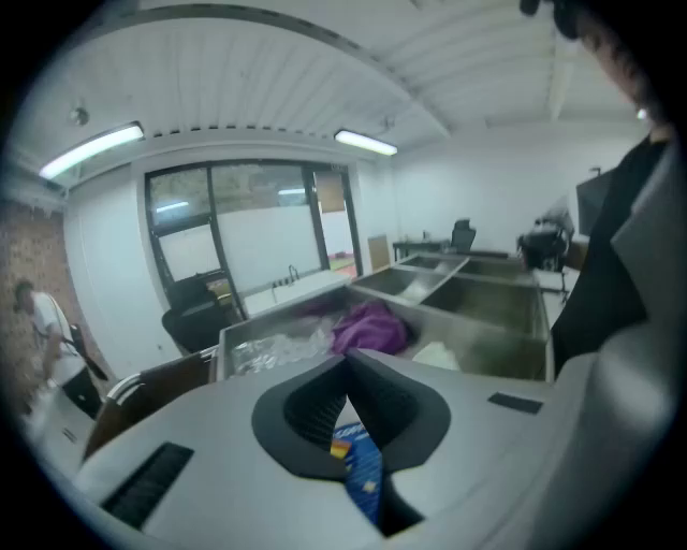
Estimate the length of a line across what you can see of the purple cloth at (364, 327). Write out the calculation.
True size ~ 14.1 cm
Edge pixels: (335, 327), (405, 328)
Size in the image = sqrt((405 - 335)**2 + (328 - 327)**2) = 70 px
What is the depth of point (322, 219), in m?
2.671
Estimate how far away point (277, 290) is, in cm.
211.5
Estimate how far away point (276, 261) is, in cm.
225.9
